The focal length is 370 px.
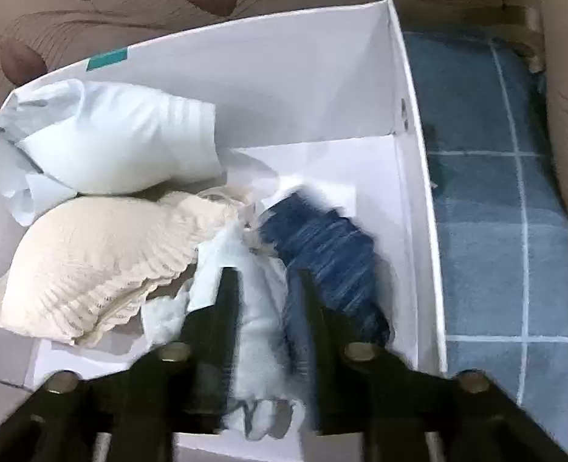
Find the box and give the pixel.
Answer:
(413, 160)

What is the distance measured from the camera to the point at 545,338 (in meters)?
0.172

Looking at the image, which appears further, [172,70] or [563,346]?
[172,70]

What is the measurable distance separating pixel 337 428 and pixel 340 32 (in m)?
0.185

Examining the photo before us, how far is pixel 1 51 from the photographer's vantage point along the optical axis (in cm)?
34.8

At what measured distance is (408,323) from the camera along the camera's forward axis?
197mm

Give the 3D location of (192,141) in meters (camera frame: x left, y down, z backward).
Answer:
(0.051, -0.049, -0.201)

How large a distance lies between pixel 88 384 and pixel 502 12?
0.399 meters

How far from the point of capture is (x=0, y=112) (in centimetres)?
17.6

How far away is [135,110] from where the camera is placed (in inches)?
7.38

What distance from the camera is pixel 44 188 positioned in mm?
202

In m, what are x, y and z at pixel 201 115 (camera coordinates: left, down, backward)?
(0.045, -0.063, -0.196)

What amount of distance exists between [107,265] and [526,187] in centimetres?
26.6

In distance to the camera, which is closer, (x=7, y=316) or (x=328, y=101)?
(x=7, y=316)

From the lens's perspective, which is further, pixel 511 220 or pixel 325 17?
pixel 511 220

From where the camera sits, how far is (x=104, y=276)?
19.0 cm

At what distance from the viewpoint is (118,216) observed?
0.211 meters

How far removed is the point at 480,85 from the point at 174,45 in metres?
0.233
